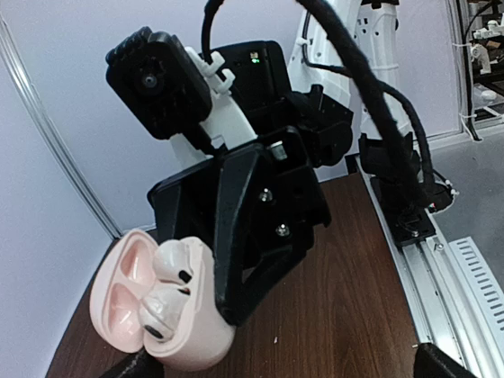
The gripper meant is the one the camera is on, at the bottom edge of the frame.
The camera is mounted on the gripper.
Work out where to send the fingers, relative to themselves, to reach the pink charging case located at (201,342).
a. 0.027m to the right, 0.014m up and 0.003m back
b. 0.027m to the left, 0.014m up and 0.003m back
b
